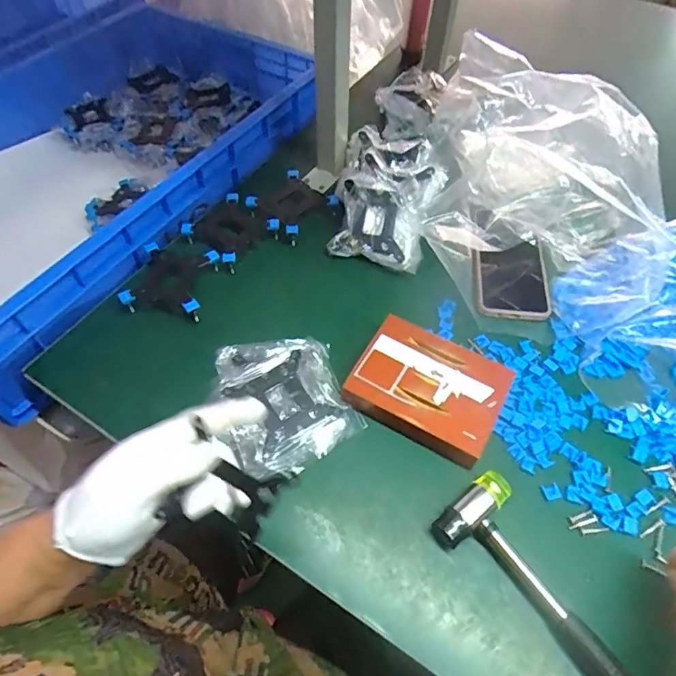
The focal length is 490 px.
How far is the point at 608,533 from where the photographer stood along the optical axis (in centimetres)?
41.5

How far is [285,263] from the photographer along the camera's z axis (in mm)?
596

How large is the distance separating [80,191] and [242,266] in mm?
494

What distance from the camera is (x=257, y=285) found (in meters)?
0.585

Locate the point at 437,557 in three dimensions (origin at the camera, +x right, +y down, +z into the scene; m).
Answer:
(0.083, 0.183, 0.407)

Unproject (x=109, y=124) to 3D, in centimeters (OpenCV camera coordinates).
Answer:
(-34.6, -32.3, 73.7)

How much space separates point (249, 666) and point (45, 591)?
0.576 feet

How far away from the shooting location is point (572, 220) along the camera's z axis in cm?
59.0

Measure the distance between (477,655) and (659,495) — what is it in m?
0.218

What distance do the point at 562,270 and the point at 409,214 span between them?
7.48 inches

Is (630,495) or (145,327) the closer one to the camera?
(630,495)

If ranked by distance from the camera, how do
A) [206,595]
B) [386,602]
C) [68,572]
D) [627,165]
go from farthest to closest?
[206,595] → [627,165] → [386,602] → [68,572]

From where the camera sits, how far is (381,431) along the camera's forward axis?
18.34 inches

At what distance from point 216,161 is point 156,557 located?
484 millimetres

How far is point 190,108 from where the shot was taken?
31.95 inches

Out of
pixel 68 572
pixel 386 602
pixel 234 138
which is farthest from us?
pixel 234 138

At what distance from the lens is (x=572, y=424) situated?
1.543 feet

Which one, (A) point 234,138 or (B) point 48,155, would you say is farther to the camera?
(B) point 48,155

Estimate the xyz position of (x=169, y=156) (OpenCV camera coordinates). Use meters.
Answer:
(-0.257, -0.276, 0.741)

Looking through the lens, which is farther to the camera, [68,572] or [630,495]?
[630,495]

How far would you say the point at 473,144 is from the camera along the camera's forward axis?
26.19 inches

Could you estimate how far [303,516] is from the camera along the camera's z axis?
422mm

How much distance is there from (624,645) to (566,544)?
0.256ft
